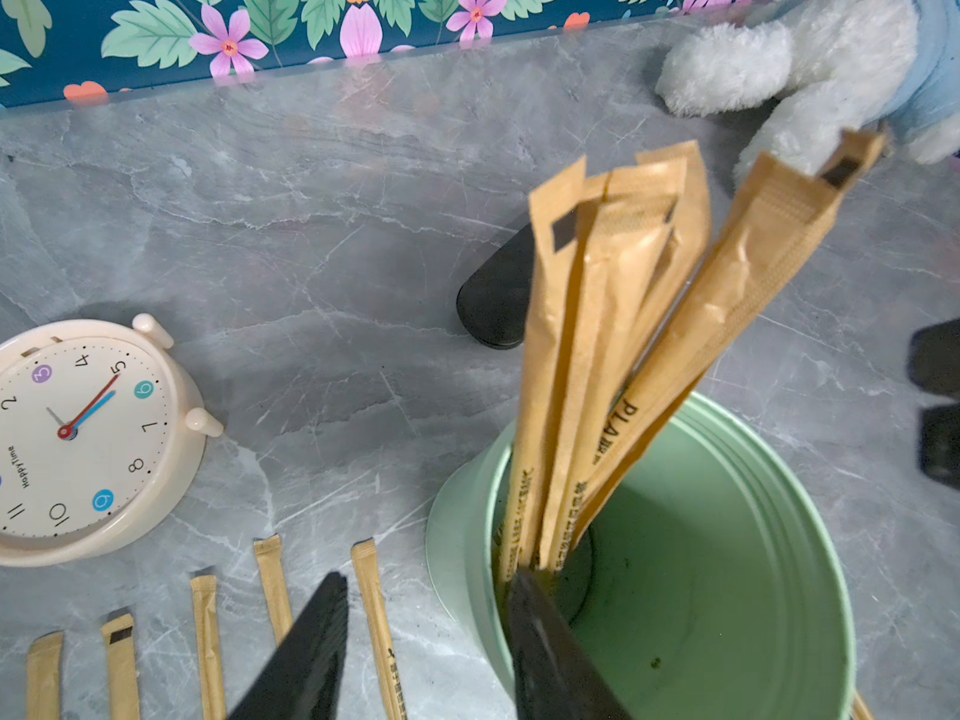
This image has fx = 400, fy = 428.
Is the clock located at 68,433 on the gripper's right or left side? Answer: Left, judging by the image.
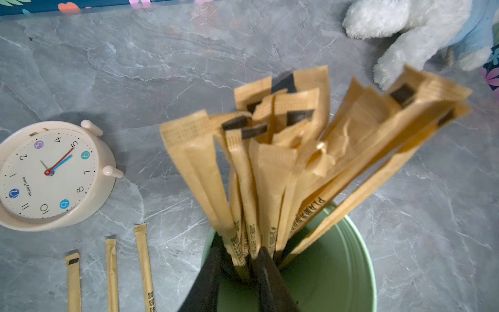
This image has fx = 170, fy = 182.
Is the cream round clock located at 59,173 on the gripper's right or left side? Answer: Left, judging by the image.
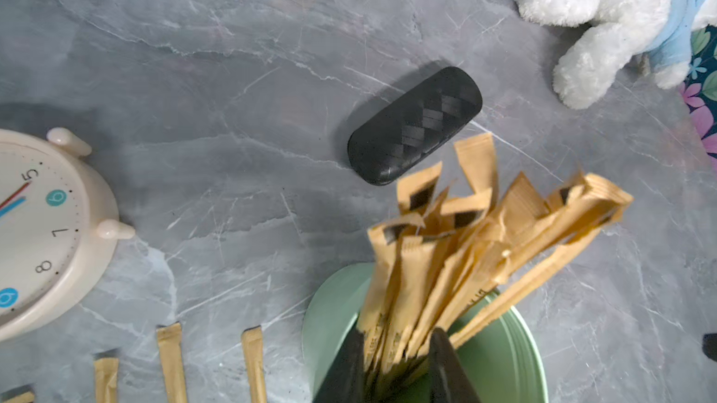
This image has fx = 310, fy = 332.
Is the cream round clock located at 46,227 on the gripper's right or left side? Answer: Left, judging by the image.
